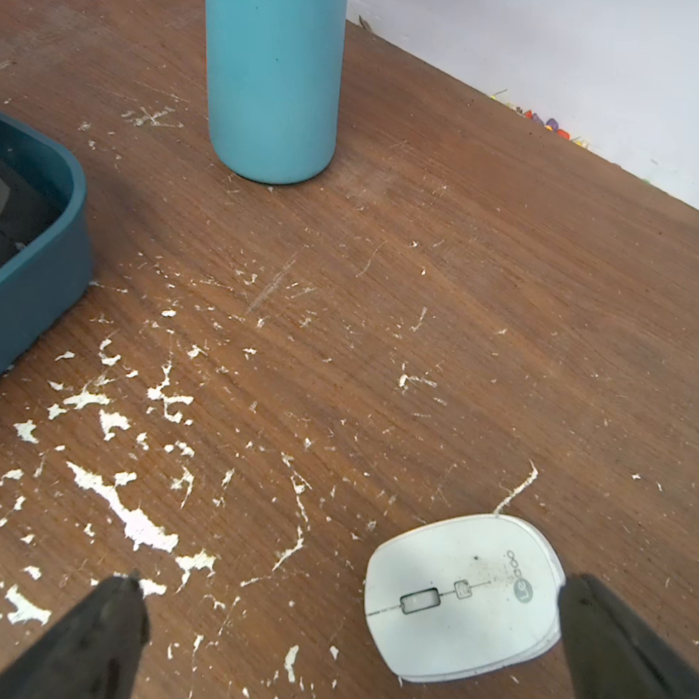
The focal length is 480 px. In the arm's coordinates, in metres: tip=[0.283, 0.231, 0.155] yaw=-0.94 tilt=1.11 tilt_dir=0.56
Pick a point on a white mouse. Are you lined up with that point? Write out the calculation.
White mouse: at (467, 579)
Going straight down, the gripper lands at: (293, 672)
Offset right in the image: about 0.075 m
Offset up in the image: about 0.033 m
Image right, in the arm's axes = (cos(yaw), sin(yaw)) = (cos(-0.94), sin(-0.94)) = (0.590, -0.808)
Image up, in the arm's axes = (-sin(yaw), cos(yaw)) = (0.808, 0.590)
Move = offset right * image right + offset up * image up = 0.075 * (0.590, -0.808) + 0.033 * (0.808, 0.590) = (0.071, -0.041) m
New position = tip + move = (0.283, 0.231) + (0.071, -0.041) = (0.354, 0.190) m
Length of the move = sqrt(0.071^2 + (-0.041)^2) = 0.082 m
Lined up (within 0.02 m)? 0.082 >= 0.02, so no
